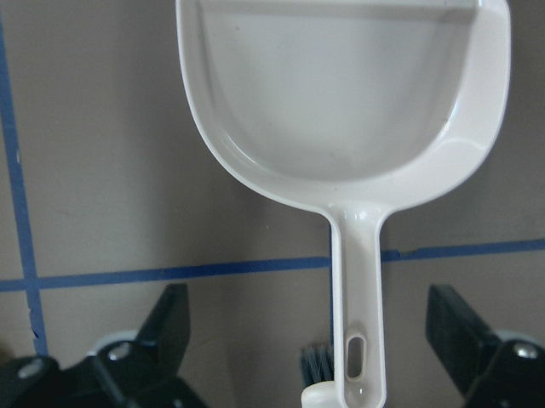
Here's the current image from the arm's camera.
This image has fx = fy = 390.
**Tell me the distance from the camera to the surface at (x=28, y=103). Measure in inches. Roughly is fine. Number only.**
11

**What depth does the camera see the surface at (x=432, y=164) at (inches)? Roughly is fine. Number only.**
12

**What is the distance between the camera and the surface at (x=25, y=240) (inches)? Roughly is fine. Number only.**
12

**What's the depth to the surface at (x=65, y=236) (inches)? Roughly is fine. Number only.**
12

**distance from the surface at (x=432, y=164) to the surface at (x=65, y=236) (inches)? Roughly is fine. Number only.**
11

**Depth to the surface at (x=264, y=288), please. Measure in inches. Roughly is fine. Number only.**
13

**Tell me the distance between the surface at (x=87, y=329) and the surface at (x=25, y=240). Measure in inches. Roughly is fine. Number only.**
3

